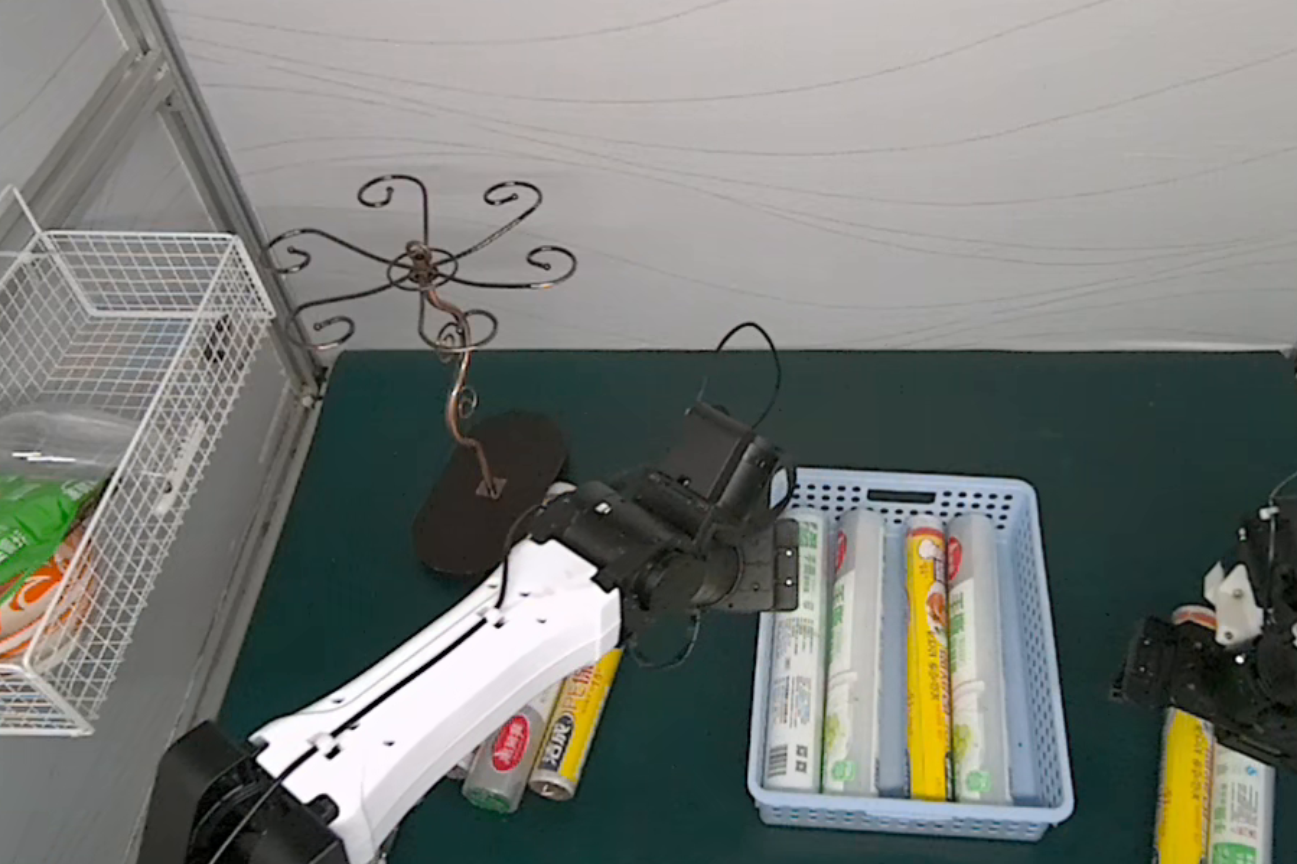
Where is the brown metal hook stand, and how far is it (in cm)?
(478, 248), 88.2 cm
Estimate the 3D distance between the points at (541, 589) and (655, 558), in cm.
6.5
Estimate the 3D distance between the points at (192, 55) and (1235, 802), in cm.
111.9
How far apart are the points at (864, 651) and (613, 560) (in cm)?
44.1
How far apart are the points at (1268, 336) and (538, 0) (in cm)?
91.8
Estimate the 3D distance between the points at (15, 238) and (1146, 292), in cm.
107.1
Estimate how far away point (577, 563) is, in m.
0.553
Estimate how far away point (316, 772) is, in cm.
44.8
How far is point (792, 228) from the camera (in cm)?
114.2
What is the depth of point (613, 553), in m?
0.566
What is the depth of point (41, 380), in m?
0.770
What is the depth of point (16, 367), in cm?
74.6
